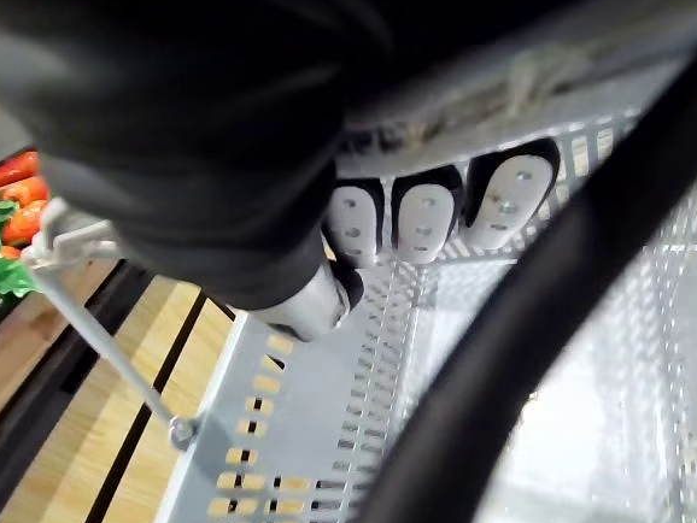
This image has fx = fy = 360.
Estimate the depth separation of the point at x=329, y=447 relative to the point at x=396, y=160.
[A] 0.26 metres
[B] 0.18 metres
[B]
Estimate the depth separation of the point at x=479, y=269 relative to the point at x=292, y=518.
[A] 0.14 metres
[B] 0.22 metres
[A]
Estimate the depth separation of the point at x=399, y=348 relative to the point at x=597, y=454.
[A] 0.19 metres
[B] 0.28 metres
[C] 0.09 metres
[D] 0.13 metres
[C]
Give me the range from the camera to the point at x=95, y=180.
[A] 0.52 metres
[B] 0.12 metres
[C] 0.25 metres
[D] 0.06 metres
[D]
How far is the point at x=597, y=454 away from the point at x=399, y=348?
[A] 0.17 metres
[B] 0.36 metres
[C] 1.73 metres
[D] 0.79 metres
[A]
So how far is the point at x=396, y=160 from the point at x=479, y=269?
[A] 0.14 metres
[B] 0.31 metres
[B]
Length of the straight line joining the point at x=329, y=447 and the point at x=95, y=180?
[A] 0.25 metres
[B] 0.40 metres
[A]
